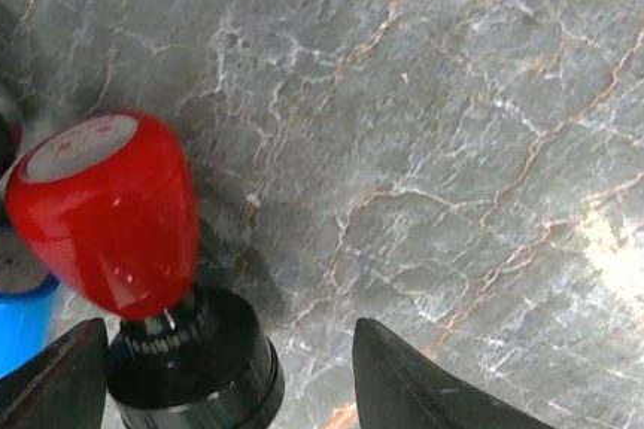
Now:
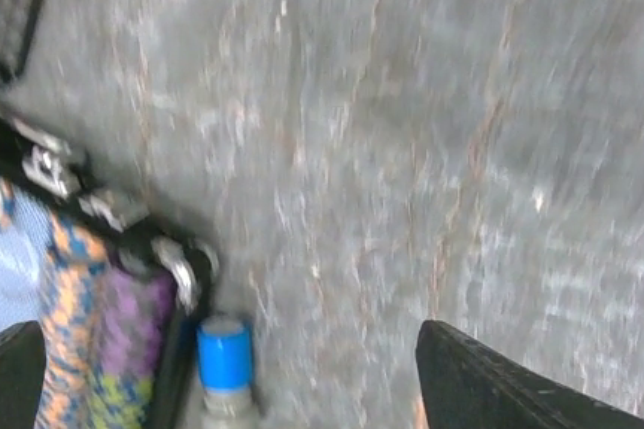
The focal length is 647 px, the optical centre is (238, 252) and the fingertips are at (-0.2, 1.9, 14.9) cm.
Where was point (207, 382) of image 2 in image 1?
out of view
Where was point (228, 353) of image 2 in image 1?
[8, 320]
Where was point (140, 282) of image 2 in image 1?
out of view
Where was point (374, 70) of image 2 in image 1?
out of view
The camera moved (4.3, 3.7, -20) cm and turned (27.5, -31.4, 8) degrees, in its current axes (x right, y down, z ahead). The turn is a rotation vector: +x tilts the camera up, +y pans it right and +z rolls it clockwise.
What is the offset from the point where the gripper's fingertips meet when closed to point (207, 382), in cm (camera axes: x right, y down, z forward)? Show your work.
Match in image 1: out of view, so can't triangulate
Estimated depth ≈ 34.0 cm
Right of the camera = (x - centre x) * depth / focal length = (207 - 238) * 34.0 / 647 = -1.6 cm
Down from the camera = (y - centre y) * depth / focal length = (382 - 252) * 34.0 / 647 = 6.8 cm
Offset = (right, down, depth) - fingertips = (-1.6, 6.8, 34.0) - (-0.2, 1.9, 14.9) = (-1.4, 4.9, 19.1) cm
Would closing now pinch that exact spot? no
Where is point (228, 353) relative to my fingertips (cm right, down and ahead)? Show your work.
Match in image 1: (8, 320)
Lens distortion: small
Without the rotation = (8, 320) rotated by (-27.5, 31.4, -8) degrees = (411, 689)
Shift in y = 689 - 353 = 336 px
Pixels from centre = 689 - 252 = 437 px
Depth = (focal length * move down - pixels from centre * move ahead) / shift = (647 * 3.7 - 437 * (-20)) / 336 = (2393.9 - (-8740)) / 336 = 11133.9 / 336 = 33.1 cm
Right of the camera = (x - centre x) * depth / focal length = (228 - 238) * 33.1 / 647 = -0.5 cm
Down from the camera = (y - centre y) * depth / focal length = (353 - 252) * 33.1 / 647 = 5.2 cm
Offset = (right, down, depth) - fingertips = (-0.5, 5.2, 33.1) - (-0.2, 1.9, 14.9) = (-0.3, 3.3, 18.2) cm
Would closing now pinch that exact spot? no
